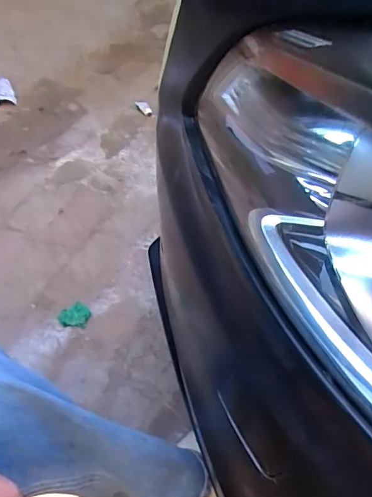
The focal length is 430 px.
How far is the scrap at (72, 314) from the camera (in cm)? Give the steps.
Opposite edges: (58, 315), (91, 315)
Actual span ≈ 7.5 cm
Apparent span = 91 − 58 = 33 px
Distance from the camera = focal length × actual span ÷ apparent span = 430 × 7.5 ÷ 33 = 97.7 cm
